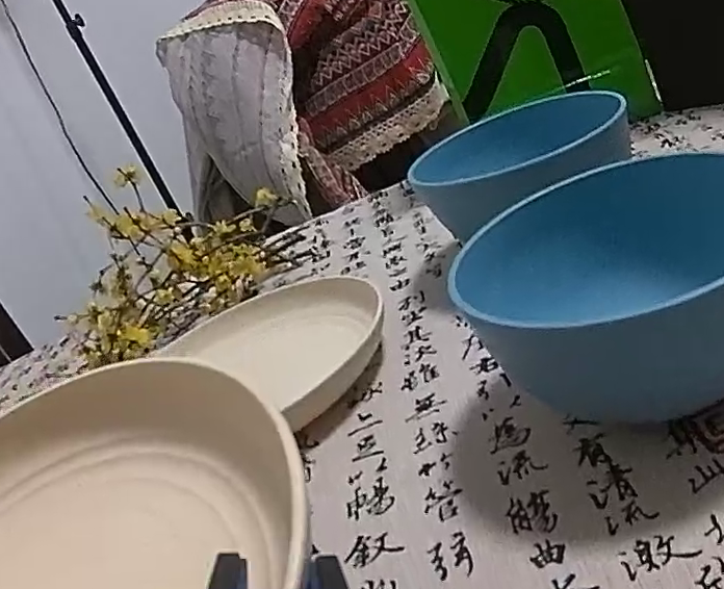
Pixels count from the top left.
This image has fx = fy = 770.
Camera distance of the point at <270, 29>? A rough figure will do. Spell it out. One thousand one hundred thirty-five millimetres
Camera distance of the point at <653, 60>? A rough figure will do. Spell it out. Six hundred thirty-nine millimetres
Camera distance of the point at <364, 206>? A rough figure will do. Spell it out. Seven hundred eighty-two millimetres
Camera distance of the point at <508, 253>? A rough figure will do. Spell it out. Three hundred sixty-four millimetres
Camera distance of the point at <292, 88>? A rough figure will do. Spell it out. One thousand two hundred thirty millimetres
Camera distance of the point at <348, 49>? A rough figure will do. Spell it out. One thousand two hundred five millimetres
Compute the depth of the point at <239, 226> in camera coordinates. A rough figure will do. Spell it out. Six hundred ninety-three millimetres
